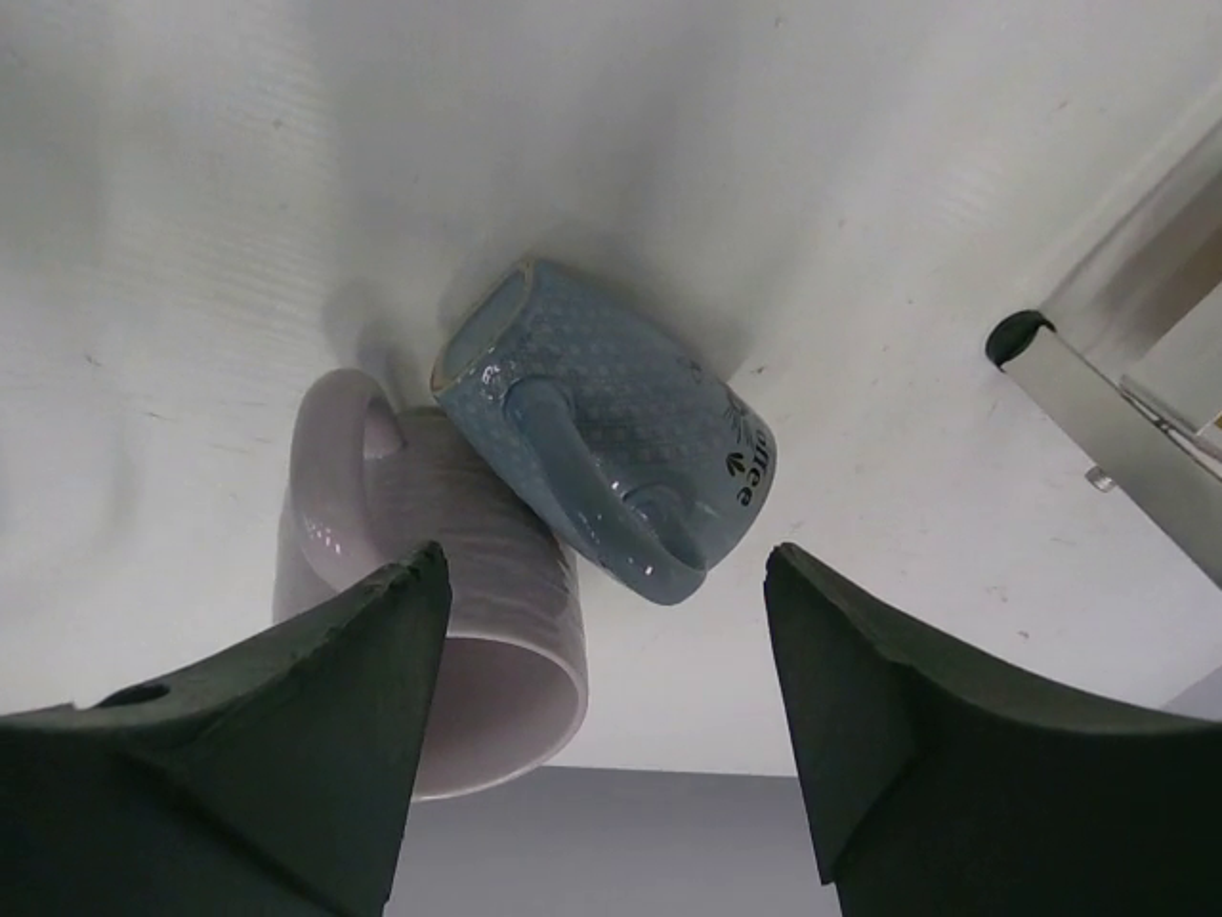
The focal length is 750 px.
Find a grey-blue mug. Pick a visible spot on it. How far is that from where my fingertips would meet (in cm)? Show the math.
Where the fingertips would meet: at (606, 552), depth ≈ 14.9 cm
Grey-blue mug: at (625, 444), depth ≈ 19.0 cm
Forward = object depth − fingertip depth = 19.0 − 14.9 = 4.1 cm
Right of the fingertips ≈ 0.4 cm
Down from the fingertips ≈ -2.3 cm
Distance = √(forward² + right² + down²) = √(4.1² + 0.4² + (-2.3)²) = 4.7 cm
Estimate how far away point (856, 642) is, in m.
0.093
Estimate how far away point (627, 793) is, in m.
0.453
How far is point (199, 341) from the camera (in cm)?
21.3
